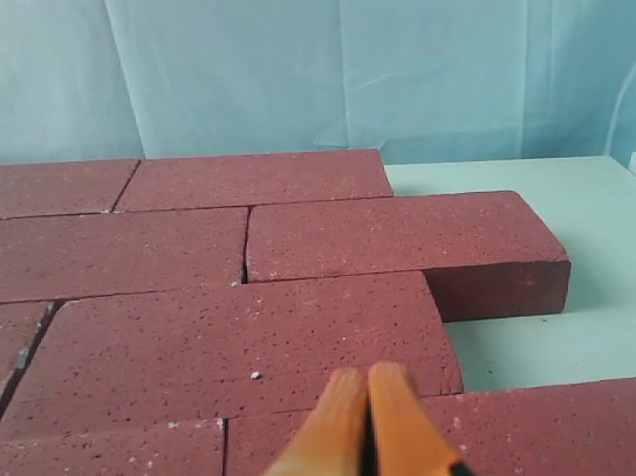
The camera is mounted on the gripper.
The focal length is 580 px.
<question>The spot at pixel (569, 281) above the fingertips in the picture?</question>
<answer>yes</answer>
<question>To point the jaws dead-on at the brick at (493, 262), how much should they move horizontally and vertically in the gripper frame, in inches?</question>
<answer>right by 3.5 inches, down by 3.0 inches</answer>
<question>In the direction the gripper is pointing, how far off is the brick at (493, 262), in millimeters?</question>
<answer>approximately 280 millimeters</answer>
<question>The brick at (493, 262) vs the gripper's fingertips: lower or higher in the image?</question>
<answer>higher</answer>
